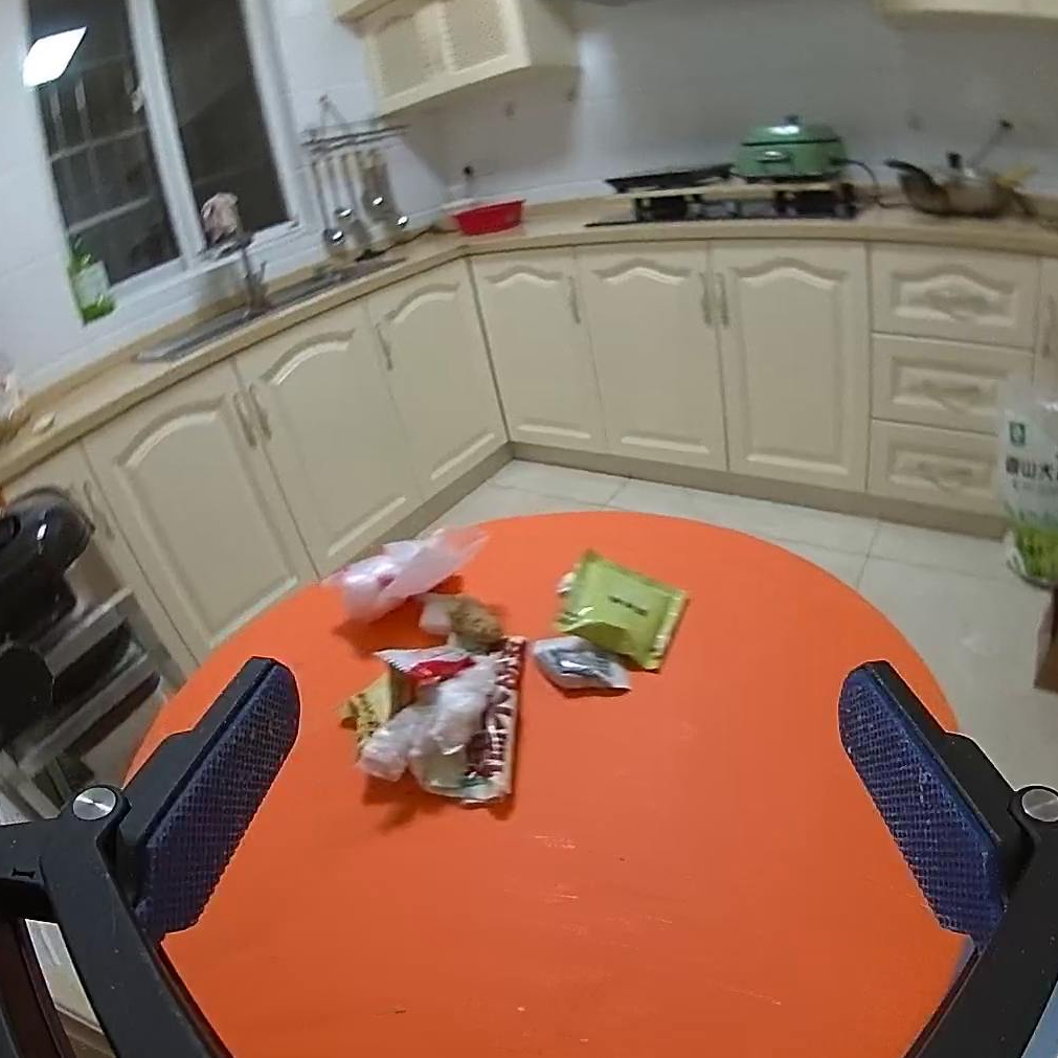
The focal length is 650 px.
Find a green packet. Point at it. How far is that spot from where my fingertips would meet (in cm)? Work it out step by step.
Where the fingertips would meet: pixel (570, 661), depth ~ 12.9 cm
Green packet: pixel (621, 609), depth ~ 41.2 cm
Ahead = object depth - fingertip depth = 41.2 - 12.9 = 28.3 cm
Right of the fingertips ~ 3.5 cm
Down from the fingertips ~ 4.5 cm
Straight-line distance = sqrt(ahead**2 + right**2 + down**2) = sqrt(28.3**2 + 3.5**2 + 4.5**2) = 28.9 cm
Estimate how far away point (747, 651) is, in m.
0.390
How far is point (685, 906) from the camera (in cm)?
24.9
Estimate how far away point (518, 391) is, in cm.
202.5
